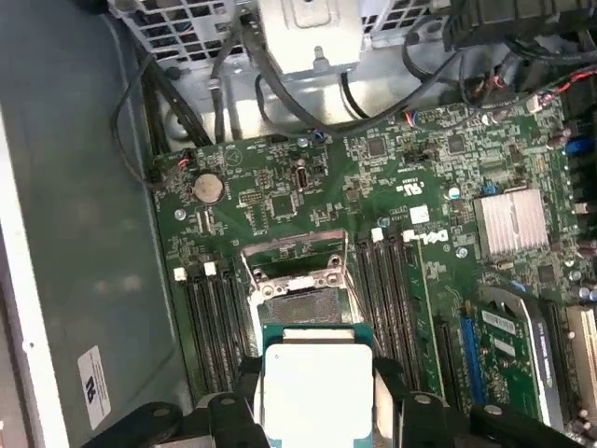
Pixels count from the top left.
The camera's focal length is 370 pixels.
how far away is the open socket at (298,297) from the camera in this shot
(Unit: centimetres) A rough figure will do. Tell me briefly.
It's about 27cm away.
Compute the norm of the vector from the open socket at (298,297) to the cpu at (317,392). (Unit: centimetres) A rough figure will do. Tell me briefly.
Just about 12cm.
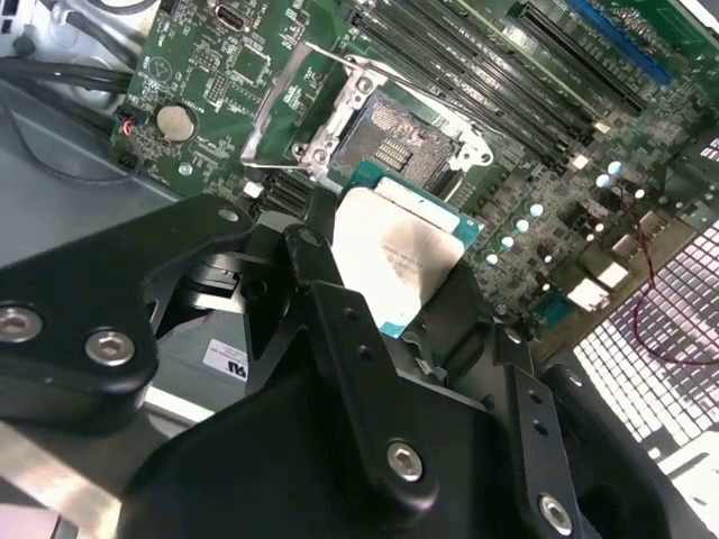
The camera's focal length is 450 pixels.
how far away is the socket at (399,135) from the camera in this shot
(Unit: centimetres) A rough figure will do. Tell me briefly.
It's about 26cm away.
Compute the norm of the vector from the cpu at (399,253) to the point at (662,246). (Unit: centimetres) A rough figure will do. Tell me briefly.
Just about 21cm.
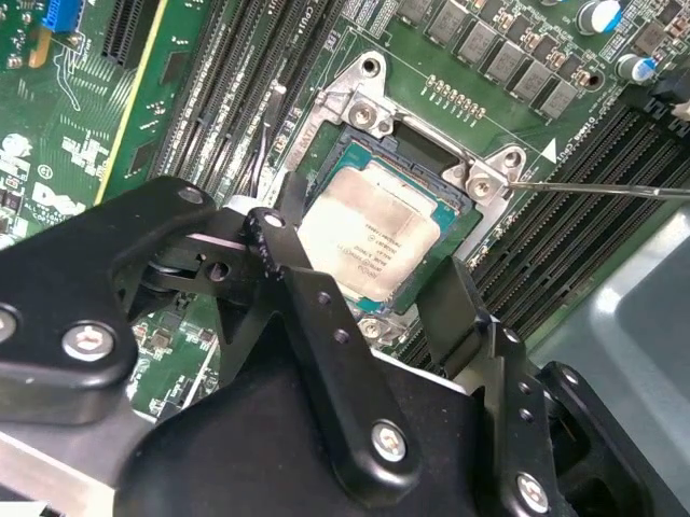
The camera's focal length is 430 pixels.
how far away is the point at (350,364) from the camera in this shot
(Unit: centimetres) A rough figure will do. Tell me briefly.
It's about 7cm away.
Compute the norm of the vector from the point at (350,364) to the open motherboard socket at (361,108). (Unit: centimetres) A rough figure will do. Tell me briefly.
Just about 9cm.
